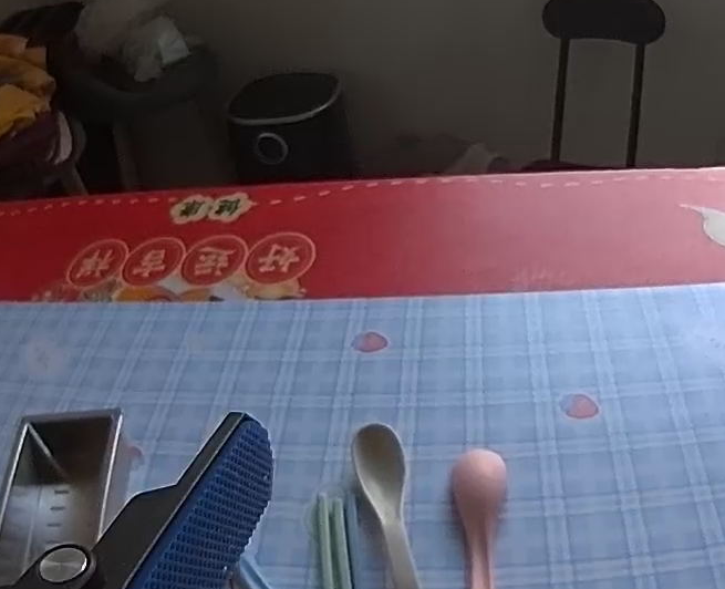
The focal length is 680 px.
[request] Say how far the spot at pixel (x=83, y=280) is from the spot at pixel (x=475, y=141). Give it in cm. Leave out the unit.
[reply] 100.4
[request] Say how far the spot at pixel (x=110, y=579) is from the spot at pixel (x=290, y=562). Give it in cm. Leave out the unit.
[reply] 37.1
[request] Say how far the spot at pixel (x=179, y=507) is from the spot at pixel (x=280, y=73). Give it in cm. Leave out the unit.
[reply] 144.0
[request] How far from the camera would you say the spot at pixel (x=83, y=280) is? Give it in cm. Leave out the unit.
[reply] 70.2
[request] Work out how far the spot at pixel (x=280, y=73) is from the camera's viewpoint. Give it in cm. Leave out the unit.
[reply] 143.4
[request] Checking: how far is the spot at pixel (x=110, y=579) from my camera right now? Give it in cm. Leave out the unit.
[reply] 8.2
